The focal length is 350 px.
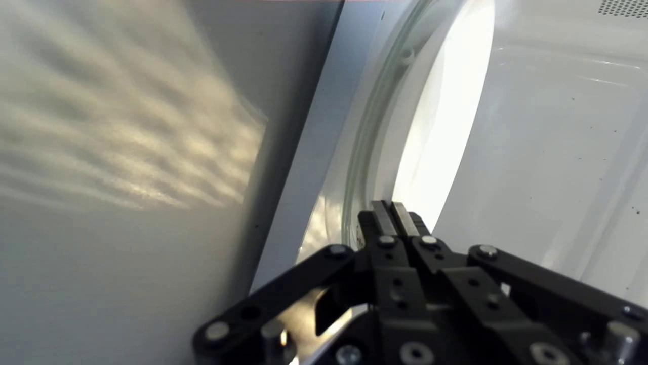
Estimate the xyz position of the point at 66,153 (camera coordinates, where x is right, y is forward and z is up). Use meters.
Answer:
(-0.094, 0.129, 0.011)

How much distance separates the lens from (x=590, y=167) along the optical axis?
364 mm

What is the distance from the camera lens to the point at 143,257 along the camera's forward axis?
0.175 meters

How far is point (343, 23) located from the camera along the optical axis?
21.1 centimetres

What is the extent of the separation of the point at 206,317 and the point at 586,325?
0.213 meters

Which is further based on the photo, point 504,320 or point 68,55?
point 68,55

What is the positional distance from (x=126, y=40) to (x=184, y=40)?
0.082 ft

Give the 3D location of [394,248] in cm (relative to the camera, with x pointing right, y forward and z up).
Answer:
(2.6, 11.9, -2.3)

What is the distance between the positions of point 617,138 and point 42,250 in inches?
18.53

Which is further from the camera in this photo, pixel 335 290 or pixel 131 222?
pixel 131 222

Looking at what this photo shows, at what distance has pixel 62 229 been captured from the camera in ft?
0.453

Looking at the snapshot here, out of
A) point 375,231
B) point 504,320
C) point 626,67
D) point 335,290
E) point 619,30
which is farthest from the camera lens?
point 626,67

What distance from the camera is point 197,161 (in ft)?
0.596

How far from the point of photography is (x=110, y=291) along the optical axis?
16.7 cm

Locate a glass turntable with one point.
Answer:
(368, 126)

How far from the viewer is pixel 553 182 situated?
1.254 feet

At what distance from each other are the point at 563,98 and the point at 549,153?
0.060 metres

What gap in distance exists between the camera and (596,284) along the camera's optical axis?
35.6 cm
